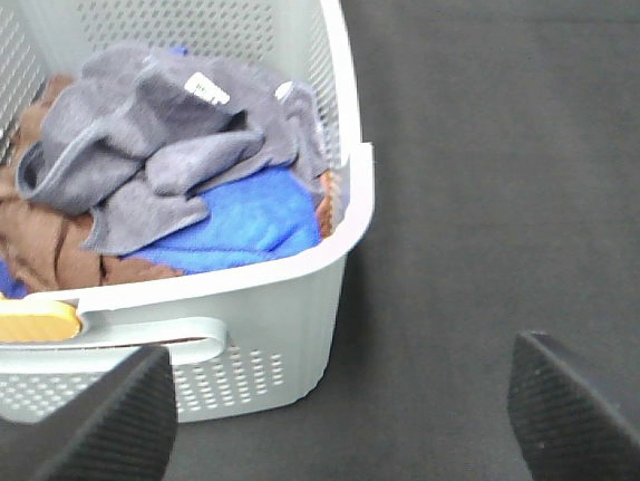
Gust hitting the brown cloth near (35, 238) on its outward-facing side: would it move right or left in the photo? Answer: right
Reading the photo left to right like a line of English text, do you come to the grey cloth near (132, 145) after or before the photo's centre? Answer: before
